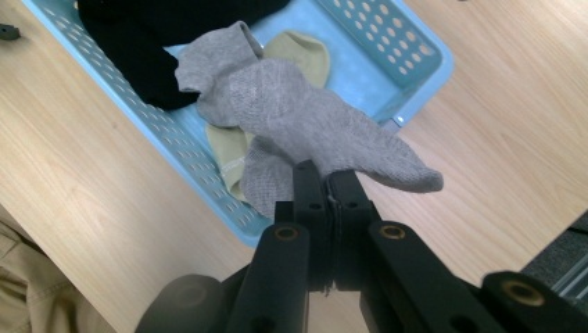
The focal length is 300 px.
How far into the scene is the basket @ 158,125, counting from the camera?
Around 25.6 cm.
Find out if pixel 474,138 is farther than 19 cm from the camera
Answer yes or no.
Yes.
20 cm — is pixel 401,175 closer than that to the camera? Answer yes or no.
Yes.
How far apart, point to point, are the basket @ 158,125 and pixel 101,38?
It's about 11.8 cm.
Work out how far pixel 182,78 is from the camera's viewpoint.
28.1 cm, roughly.
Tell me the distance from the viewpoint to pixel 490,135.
About 30.0 cm from the camera.
